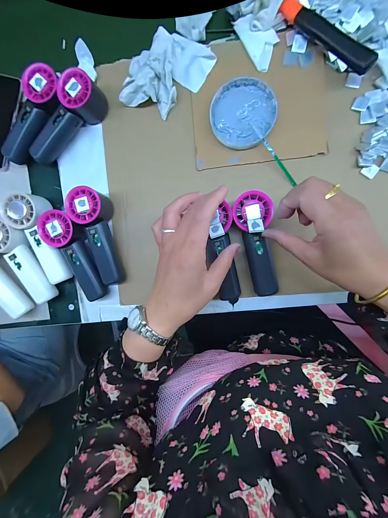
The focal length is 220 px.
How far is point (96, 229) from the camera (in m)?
0.341
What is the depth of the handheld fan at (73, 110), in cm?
36.0
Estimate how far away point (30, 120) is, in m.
0.339
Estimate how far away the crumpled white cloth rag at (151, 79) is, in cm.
34.8
